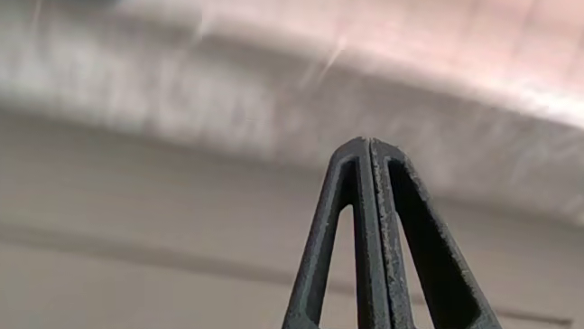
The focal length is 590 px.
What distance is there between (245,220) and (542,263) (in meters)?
0.140

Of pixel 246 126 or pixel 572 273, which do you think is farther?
pixel 572 273

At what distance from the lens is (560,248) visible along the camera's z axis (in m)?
0.263

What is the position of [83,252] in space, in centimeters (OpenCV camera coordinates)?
(-7.9, 3.3, 22.5)

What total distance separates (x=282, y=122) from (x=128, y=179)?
7.0cm

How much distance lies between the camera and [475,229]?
9.84 inches

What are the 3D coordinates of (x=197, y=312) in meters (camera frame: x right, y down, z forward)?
(-0.040, 0.062, 0.249)

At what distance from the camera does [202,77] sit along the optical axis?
168 millimetres

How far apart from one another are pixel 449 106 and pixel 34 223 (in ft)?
0.499

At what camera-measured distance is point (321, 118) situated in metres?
0.179

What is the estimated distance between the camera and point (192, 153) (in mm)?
215

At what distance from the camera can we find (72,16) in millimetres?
157

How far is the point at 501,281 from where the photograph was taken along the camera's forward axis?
266 mm

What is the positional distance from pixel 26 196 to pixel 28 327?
6.2 cm

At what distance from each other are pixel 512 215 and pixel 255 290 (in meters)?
0.115

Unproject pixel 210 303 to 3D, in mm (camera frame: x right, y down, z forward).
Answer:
(-34, 58, 247)

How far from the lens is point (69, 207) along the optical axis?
0.710 ft

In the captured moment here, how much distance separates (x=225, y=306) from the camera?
0.249 m

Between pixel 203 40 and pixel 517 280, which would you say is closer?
pixel 203 40

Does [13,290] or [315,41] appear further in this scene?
[13,290]
